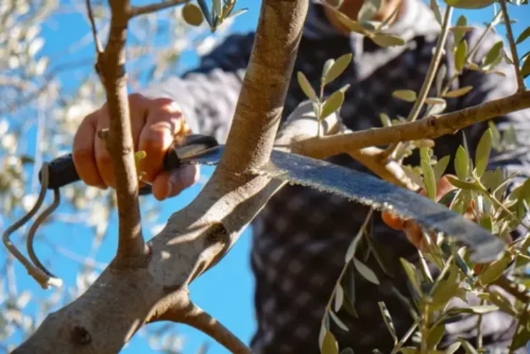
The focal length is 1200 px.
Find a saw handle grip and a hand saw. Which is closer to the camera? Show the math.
Saw handle grip: pixel (171, 160), depth ≈ 113.8 cm
Hand saw: pixel (318, 180), depth ≈ 89.6 cm
Comparison: 89.6 < 113.8
Closer: hand saw
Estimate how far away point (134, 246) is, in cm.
86.1
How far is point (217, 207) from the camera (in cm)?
94.0
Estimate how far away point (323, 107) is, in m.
1.050
